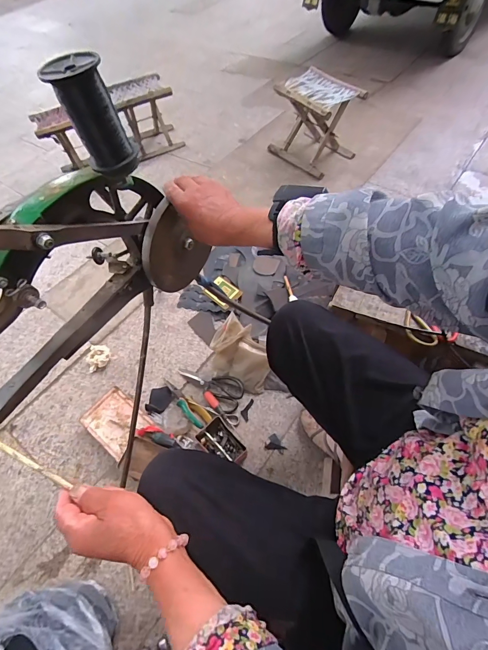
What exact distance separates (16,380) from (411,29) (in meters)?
2.33

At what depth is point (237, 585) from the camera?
36.5cm

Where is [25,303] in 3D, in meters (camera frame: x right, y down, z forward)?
(-0.237, -0.023, 0.353)

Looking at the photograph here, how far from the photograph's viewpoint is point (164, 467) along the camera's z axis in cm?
45.7

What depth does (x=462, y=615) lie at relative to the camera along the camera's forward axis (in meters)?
0.20

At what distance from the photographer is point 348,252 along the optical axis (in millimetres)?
329

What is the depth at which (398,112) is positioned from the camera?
4.510ft

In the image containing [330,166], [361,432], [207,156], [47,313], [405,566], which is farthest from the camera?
[207,156]

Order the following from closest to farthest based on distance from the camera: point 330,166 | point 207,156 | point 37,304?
point 37,304 < point 330,166 < point 207,156

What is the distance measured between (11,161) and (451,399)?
2068 millimetres

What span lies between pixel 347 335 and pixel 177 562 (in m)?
0.39

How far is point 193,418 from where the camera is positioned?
32.50 inches

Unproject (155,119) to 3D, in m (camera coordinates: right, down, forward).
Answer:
(-0.396, -0.927, 1.468)

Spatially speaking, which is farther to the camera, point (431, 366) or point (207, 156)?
point (207, 156)

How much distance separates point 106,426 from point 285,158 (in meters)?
1.20

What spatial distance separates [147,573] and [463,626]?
0.24 metres

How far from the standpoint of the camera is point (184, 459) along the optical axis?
48.8cm

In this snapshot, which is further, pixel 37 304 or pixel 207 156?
pixel 207 156

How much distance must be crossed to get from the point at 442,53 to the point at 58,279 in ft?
6.72

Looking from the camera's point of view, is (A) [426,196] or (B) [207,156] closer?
(A) [426,196]

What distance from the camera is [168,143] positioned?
1530mm

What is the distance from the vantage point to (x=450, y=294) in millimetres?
275

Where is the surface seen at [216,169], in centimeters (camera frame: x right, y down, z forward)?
(-11.5, -64.7, 135.8)
